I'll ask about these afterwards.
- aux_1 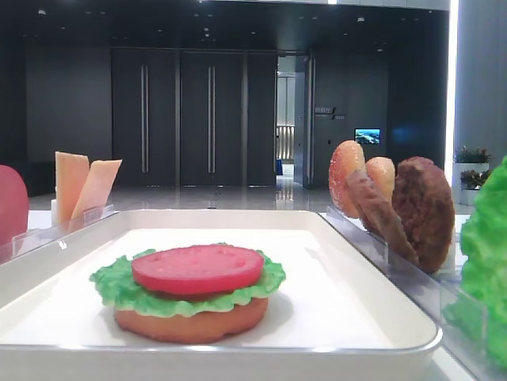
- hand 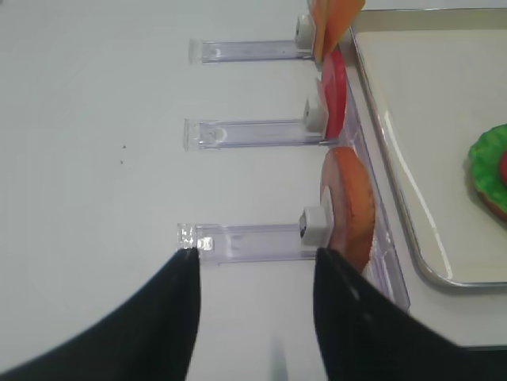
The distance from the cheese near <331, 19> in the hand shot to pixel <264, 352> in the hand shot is 35.0 cm.
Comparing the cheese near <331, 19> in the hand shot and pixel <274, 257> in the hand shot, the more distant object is the cheese near <331, 19> in the hand shot.
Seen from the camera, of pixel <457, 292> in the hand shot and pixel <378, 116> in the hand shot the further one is pixel <378, 116> in the hand shot.
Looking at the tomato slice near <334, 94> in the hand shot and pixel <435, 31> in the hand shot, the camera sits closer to the tomato slice near <334, 94> in the hand shot.
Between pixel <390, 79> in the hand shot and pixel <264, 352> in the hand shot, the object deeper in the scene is pixel <390, 79> in the hand shot.
